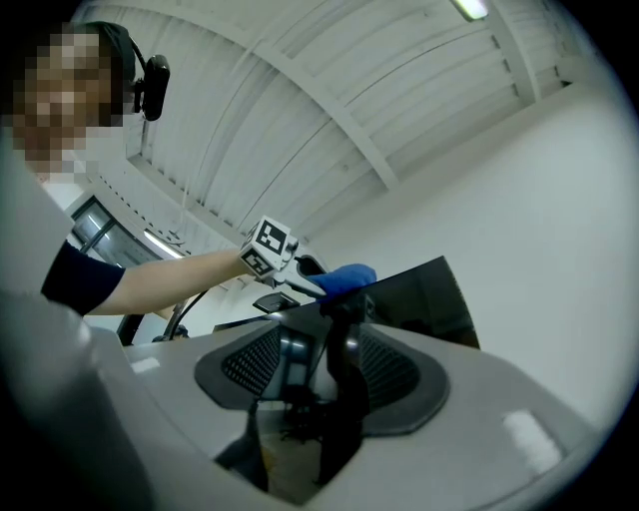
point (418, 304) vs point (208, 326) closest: point (418, 304)
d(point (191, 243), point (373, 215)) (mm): 2978
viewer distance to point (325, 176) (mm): 1315
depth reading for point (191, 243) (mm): 2248
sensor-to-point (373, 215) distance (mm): 1174
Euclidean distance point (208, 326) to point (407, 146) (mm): 3946
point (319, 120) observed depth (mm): 974
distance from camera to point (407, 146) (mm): 1006
